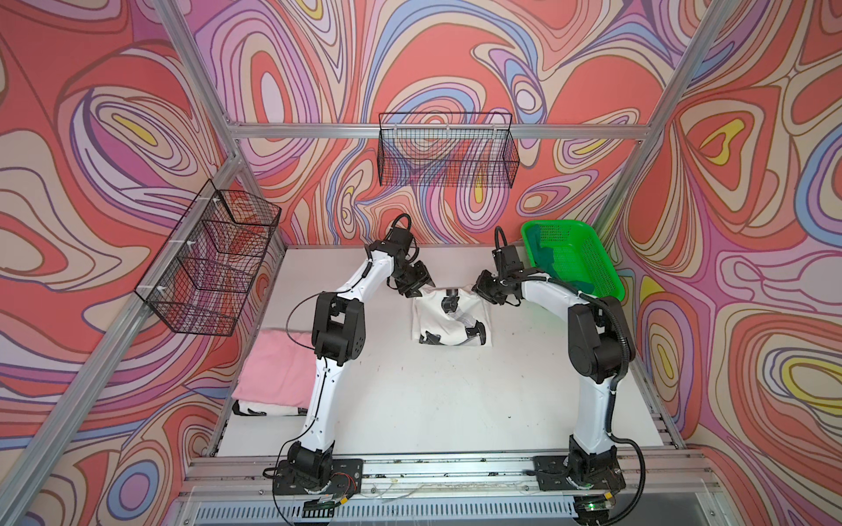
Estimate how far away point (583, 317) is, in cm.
55.5
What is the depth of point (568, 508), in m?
0.71
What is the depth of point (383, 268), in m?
0.74
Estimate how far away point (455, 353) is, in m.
0.95
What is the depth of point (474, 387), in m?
0.89
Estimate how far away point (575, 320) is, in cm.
56.4
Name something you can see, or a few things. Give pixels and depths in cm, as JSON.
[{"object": "white vented cable duct", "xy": [546, 510], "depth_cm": 70.8}, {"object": "aluminium base rail", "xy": [469, 479], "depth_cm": 74.3}]
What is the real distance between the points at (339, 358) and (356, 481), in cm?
32.3
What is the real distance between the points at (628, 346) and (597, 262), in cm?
63.1
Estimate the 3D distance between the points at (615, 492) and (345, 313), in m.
0.71
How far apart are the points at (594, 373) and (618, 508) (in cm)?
39.5
